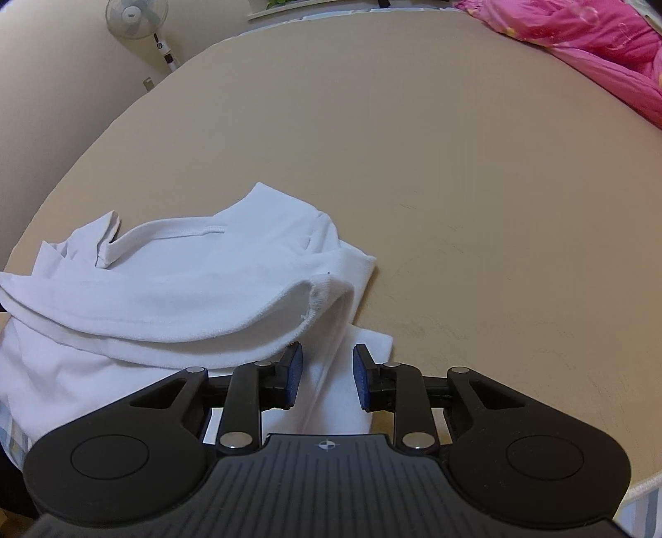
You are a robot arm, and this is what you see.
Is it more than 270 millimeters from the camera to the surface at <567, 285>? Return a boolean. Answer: False
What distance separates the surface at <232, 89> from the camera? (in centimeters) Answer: 55.3 centimeters.
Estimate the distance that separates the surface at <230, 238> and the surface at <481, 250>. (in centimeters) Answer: 19.4 centimeters.
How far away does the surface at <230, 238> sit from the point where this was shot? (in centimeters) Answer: 23.0 centimeters.
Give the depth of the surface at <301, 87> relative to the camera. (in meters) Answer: 0.472 meters.
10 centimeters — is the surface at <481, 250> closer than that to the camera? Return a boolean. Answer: False
